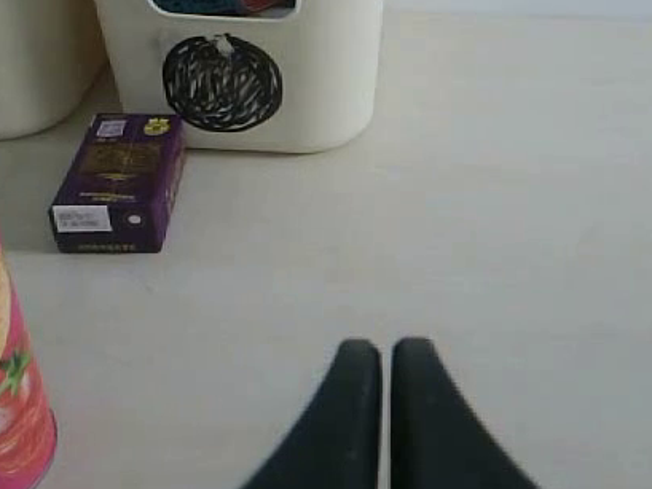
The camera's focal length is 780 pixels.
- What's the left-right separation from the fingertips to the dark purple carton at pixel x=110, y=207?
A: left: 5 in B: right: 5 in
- A
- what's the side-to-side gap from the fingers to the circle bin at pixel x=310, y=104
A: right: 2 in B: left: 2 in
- B
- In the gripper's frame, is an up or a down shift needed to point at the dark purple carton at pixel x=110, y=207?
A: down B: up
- A
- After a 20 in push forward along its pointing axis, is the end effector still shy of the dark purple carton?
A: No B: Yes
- A
